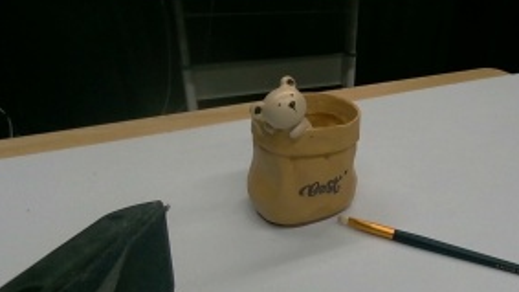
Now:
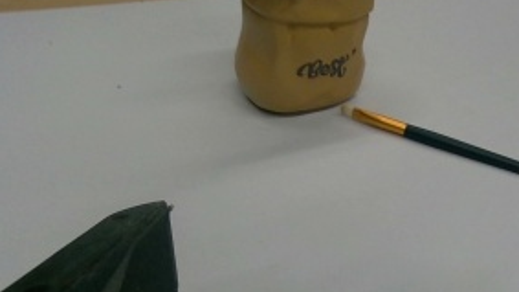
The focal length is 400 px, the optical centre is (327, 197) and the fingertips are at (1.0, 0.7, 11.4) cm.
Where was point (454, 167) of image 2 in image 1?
[439, 265]
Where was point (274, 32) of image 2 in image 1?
[278, 163]
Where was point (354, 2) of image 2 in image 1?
[343, 137]
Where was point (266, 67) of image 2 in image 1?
[273, 190]
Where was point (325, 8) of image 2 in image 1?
[319, 143]
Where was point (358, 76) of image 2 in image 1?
[351, 189]
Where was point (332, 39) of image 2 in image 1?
[327, 165]
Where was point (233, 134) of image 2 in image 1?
[246, 246]
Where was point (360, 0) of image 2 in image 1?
[347, 135]
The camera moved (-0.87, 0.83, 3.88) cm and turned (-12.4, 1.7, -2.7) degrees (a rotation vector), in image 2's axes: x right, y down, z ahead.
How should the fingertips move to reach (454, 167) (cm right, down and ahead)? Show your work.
Match in image 1: (439, 265)
Lens distortion: small
Without the rotation = (439, 265) rotated by (12.4, -1.7, 2.7) degrees = (424, 182)
Shift in x = 424 − 454 = -30 px
Pixels from centre = 424 − 327 = 97 px
Depth = (focal length × move right − pixels from centre × move ahead) / shift = (400 × (-0.87) − 97 × 3.88) / (-30) = (-348 − 376.36) / (-30) = -724.36 / (-30) = 24.1 cm
Right of the camera = (x − centre x) × depth / focal length = (454 − 327) × 24.1 / 400 = 7.7 cm
Down from the camera = (y − centre y) × depth / focal length = (167 − 197) × 24.1 / 400 = -1.8 cm
From the fingertips = (right, down, depth) − fingertips = (7.7, -1.8, 24.1) − (1.0, 0.7, 11.4) = (6.7, -2.5, 12.7) cm
If I closed now, would that point be between the fingertips? no
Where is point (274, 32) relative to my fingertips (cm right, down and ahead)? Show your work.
Match in image 1: (278, 163)
Lens distortion: small
Without the rotation = (278, 163) rotated by (12.4, -1.7, 2.7) degrees = (267, 70)
Shift in y = 70 − 32 = 38 px
Pixels from centre = 70 − 197 = -127 px
Depth = (focal length × move down − pixels from centre × move ahead) / shift = (400 × 0.83 − (-127) × 3.88) / 38 = (332 − (-492.76)) / 38 = 824.76 / 38 = 21.7 cm
Right of the camera = (x − centre x) × depth / focal length = (274 − 327) × 21.7 / 400 = -2.9 cm
Down from the camera = (y − centre y) × depth / focal length = (32 − 197) × 21.7 / 400 = -9.0 cm
From the fingertips = (right, down, depth) − fingertips = (-2.9, -9.0, 21.7) − (1.0, 0.7, 11.4) = (-3.9, -9.7, 10.3) cm
If I closed now, would that point be between the fingertips? no
